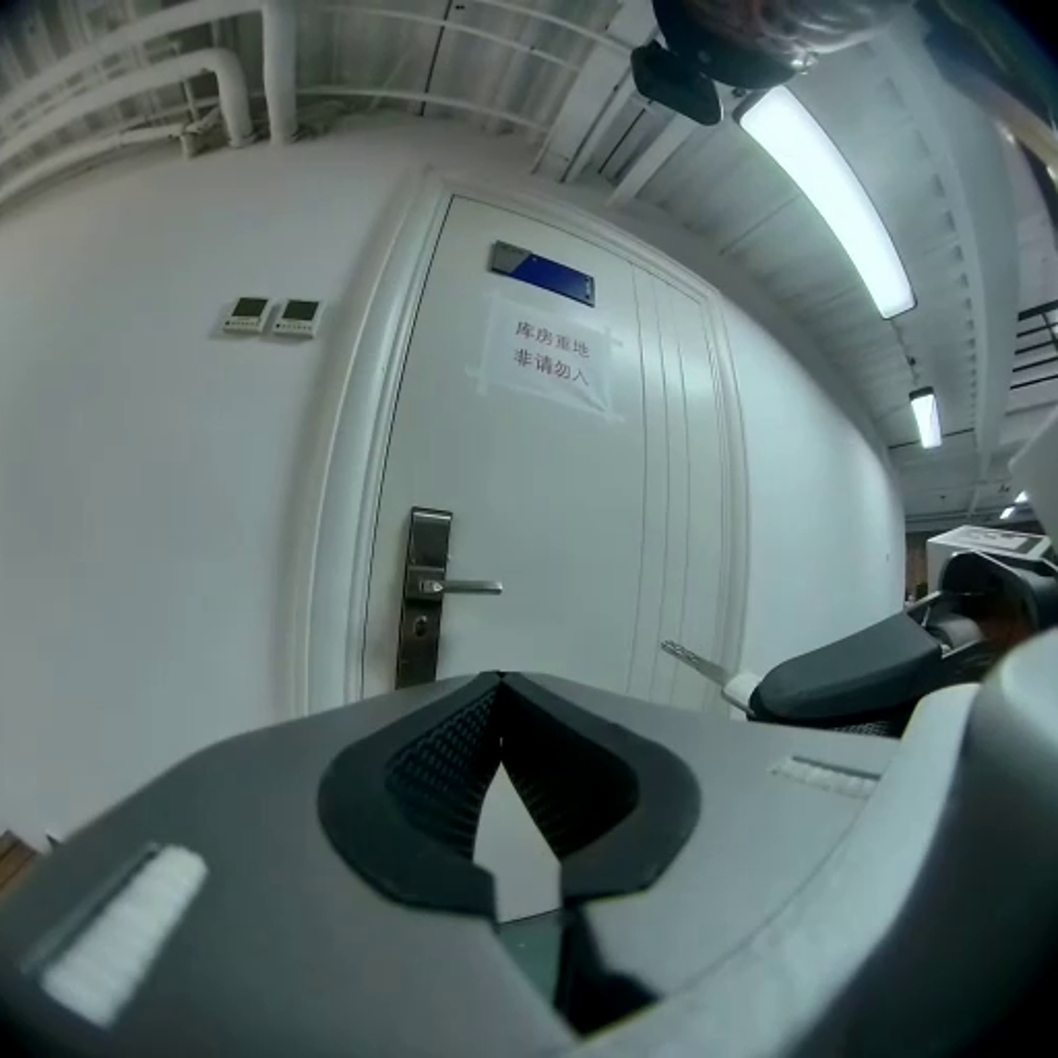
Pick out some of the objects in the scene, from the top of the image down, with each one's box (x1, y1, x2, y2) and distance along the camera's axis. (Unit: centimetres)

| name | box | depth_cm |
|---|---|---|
| white door | [364, 196, 645, 694] | 60.4 |
| white paper sign | [481, 298, 612, 411] | 64.5 |
| white wall thermostat | [223, 298, 271, 335] | 42.9 |
| white wall thermostat | [269, 300, 324, 337] | 46.4 |

